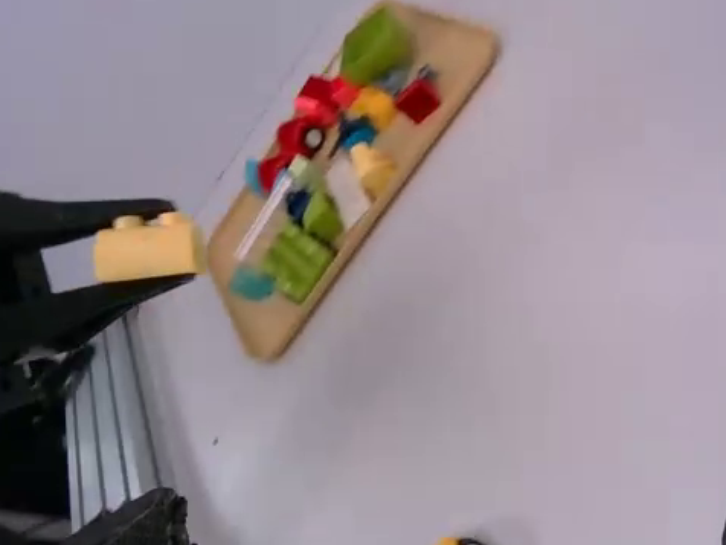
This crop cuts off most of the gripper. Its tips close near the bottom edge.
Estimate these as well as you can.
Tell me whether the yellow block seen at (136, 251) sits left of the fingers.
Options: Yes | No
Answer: Yes
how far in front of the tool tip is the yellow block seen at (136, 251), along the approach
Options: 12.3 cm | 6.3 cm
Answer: 12.3 cm
